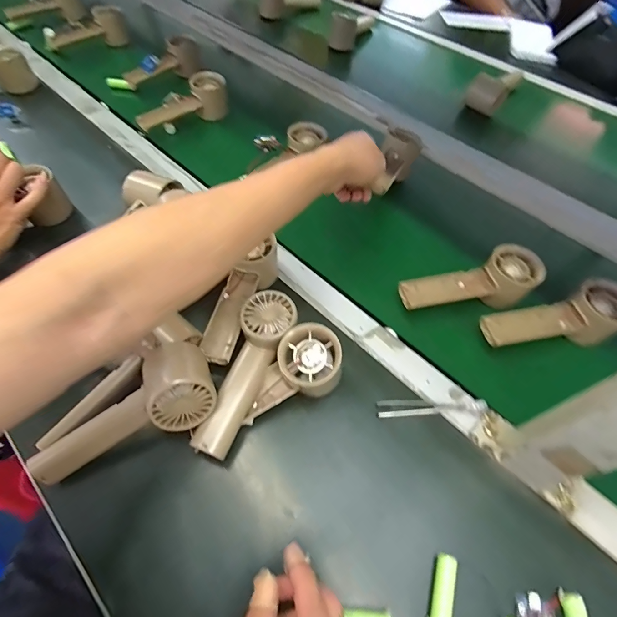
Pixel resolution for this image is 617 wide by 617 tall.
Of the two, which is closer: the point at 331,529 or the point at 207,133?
the point at 331,529

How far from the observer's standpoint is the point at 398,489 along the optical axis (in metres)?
0.335

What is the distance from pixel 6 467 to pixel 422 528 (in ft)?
2.498

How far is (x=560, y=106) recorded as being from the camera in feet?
3.451

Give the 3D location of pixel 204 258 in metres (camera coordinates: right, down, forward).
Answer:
(-0.073, -0.035, 0.250)

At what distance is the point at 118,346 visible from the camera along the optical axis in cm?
22.1

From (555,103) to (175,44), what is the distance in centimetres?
105.9

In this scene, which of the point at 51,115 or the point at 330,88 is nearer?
the point at 51,115

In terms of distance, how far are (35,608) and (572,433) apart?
1.847ft

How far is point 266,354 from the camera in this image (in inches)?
13.71

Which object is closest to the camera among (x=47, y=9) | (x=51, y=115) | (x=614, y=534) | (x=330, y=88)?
(x=614, y=534)

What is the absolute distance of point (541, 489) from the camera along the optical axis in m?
0.314

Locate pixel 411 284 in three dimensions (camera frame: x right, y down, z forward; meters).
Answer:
(0.118, -0.028, 0.409)

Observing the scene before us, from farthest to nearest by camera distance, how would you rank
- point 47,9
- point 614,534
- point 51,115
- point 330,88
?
point 47,9, point 330,88, point 51,115, point 614,534

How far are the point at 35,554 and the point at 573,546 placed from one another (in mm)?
571

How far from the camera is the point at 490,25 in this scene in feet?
3.070

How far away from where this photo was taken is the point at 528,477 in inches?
12.40

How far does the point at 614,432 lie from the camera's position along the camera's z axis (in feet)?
0.732

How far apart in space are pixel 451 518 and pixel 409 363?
145 mm

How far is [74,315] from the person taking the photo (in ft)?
0.633

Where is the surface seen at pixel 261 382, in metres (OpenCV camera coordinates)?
(-0.044, 0.070, 0.337)

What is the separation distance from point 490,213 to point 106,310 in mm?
1084

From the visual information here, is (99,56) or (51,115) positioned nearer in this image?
(51,115)
